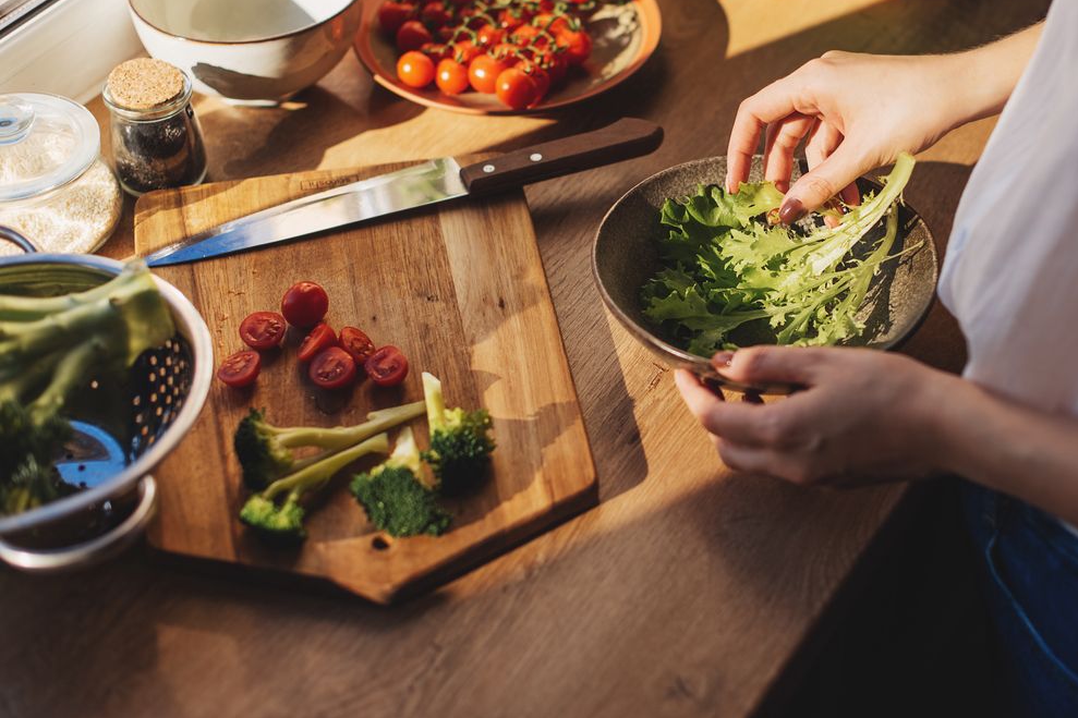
The spice jar with seeds at pixel column 154, row 126 less wide than 90 mm?
Yes
Compare the depth of the cork lid at pixel column 144, row 84 and the ceramic bowl at pixel column 249, row 3. Which is farther? Reply in plain English.
The ceramic bowl is the more distant one.
Give me the depth of the broccoli floret at pixel column 279, row 441. (in millimeters) Reply in plain English.
The camera is 871 mm from the broccoli floret at pixel column 279, row 441.
